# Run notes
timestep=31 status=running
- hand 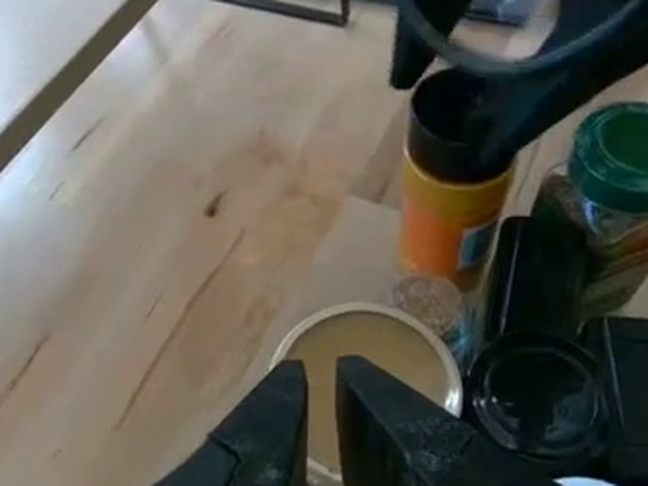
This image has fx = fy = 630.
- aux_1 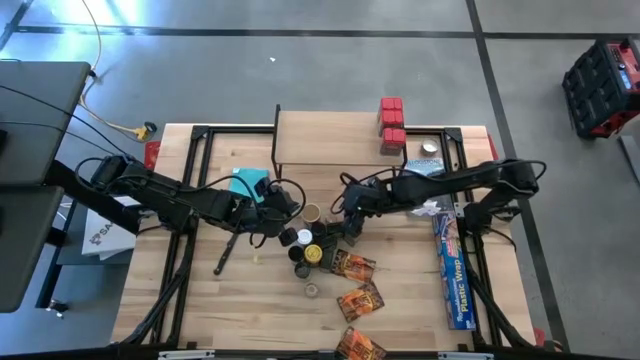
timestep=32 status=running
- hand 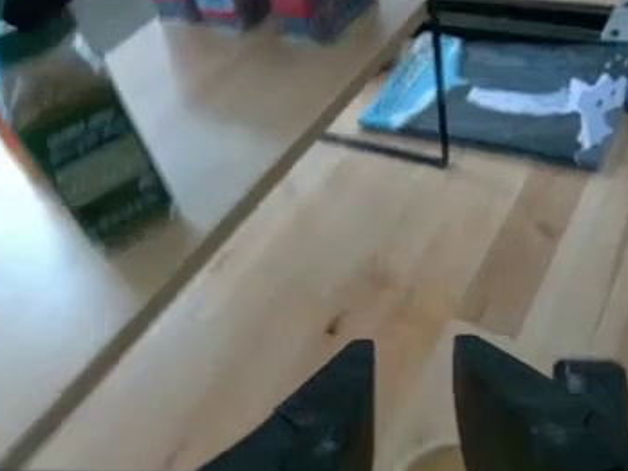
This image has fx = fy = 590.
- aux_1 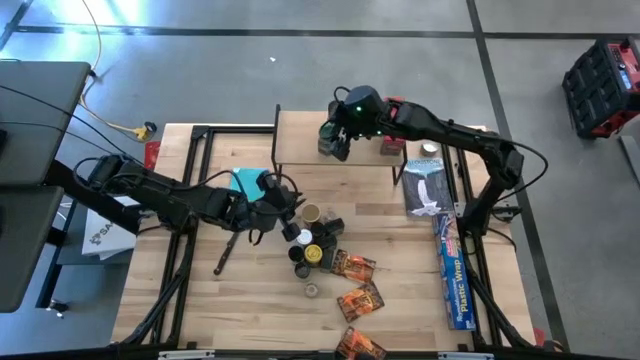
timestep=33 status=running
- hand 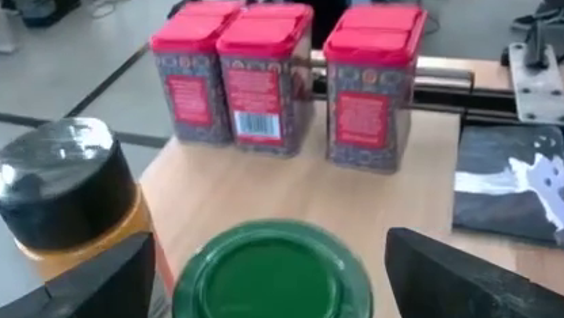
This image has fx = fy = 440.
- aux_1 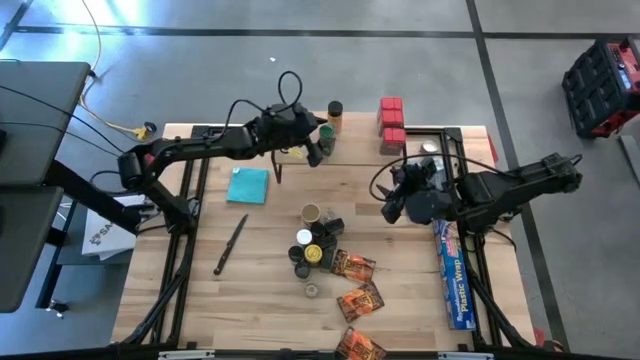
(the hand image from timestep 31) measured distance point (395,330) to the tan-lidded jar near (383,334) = 4 mm
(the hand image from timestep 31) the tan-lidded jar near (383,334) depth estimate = 202 mm
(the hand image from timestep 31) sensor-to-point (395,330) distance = 202 mm
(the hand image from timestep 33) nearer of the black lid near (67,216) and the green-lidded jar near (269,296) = The green-lidded jar
